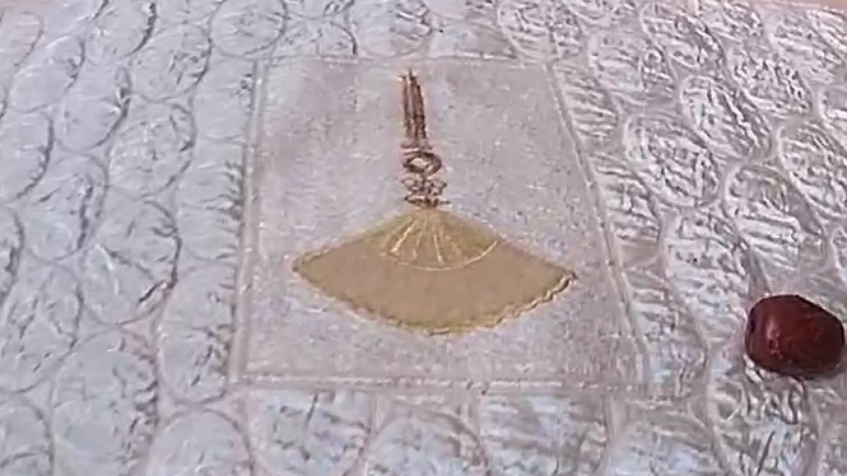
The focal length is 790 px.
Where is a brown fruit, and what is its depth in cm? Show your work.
Position in the image: (790, 337)
Endpoints: (788, 375), (803, 299)
Size in the image = sqrt((803 - 788)**2 + (375 - 299)**2) = 77 px
Real size ~ 2.0 cm
Distance from the camera = focal length * real size / size in the image = 790 * 2.0 / 77 = 20.5 cm
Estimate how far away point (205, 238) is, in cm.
21.8
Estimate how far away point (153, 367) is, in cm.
19.1
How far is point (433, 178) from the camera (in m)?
0.23
